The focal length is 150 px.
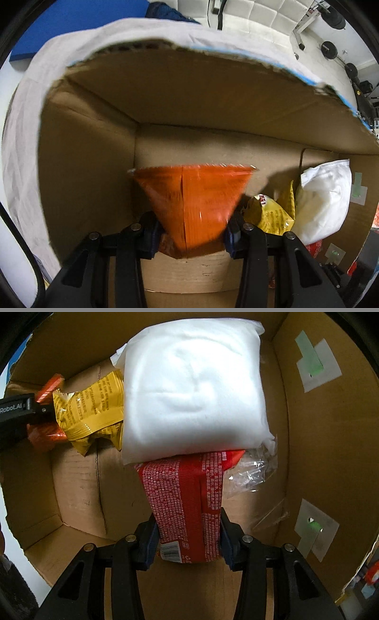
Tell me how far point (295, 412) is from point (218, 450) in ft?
0.273

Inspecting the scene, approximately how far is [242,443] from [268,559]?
6.6 centimetres

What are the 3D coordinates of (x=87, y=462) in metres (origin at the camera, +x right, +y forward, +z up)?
(-0.116, 0.140, 0.012)

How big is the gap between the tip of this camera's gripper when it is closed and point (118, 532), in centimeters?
9.2

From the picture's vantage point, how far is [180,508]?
0.086 m

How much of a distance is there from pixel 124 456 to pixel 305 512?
5.36 inches

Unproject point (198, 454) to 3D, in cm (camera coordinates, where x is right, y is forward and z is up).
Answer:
(0.6, 8.4, 1.1)

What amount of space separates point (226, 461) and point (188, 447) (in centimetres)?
2.3

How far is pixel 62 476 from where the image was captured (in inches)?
6.00

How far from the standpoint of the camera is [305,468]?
86mm

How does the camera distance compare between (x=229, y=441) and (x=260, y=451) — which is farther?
(x=260, y=451)

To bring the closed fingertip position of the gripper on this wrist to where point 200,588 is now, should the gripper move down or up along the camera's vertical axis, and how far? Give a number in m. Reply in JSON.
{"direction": "down", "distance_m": 0.064}

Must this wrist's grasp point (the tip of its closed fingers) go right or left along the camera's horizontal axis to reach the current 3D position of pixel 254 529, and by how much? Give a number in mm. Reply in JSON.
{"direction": "right", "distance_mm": 64}

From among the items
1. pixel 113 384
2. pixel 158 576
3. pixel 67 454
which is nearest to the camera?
pixel 113 384

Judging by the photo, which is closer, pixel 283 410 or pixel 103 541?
pixel 283 410

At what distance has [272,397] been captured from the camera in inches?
3.94

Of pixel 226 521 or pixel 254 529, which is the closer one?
pixel 226 521

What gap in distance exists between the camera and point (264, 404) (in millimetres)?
58

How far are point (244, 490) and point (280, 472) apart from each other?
0.038 metres

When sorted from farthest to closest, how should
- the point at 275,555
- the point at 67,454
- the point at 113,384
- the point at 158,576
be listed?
1. the point at 67,454
2. the point at 158,576
3. the point at 113,384
4. the point at 275,555

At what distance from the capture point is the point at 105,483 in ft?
0.459

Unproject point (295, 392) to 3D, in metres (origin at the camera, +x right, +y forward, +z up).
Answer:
(0.089, 0.082, 0.066)

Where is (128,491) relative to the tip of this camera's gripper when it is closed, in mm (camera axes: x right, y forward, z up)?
(-60, 8, 17)

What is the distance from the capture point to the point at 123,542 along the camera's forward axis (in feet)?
0.233

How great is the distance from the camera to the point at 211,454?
0.267 ft

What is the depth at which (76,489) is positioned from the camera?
150mm

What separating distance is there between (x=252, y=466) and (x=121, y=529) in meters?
0.152
